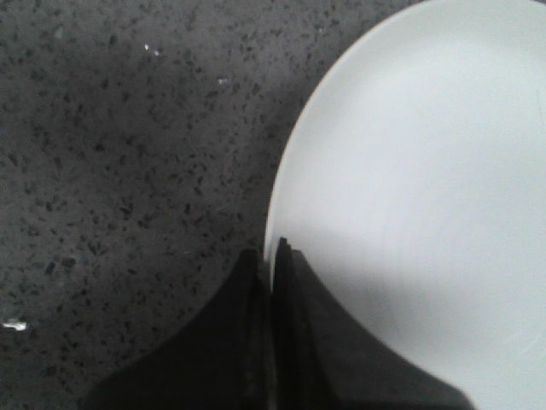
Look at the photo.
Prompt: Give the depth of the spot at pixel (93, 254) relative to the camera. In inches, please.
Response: 5.0 inches

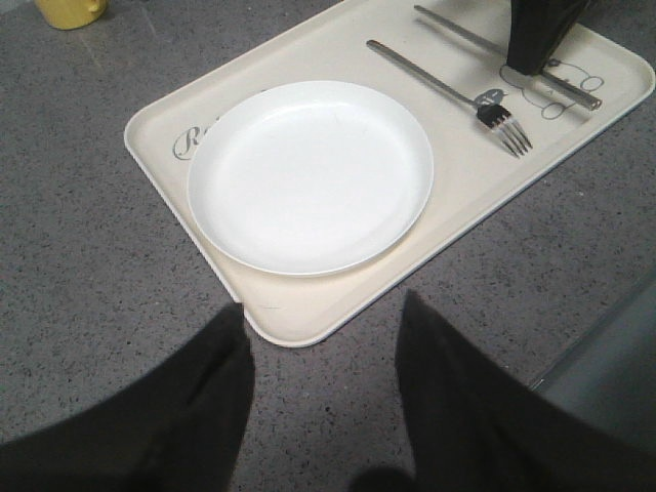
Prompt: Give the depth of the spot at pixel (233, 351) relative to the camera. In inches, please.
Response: 3.9 inches

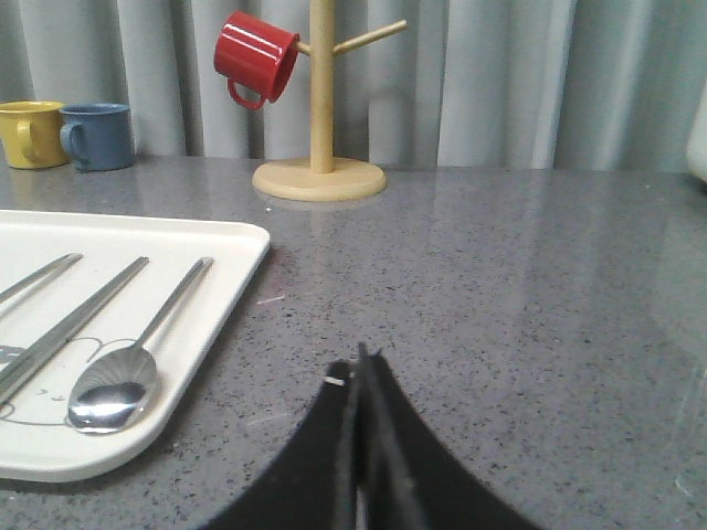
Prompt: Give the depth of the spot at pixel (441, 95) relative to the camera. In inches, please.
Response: 25.9 inches

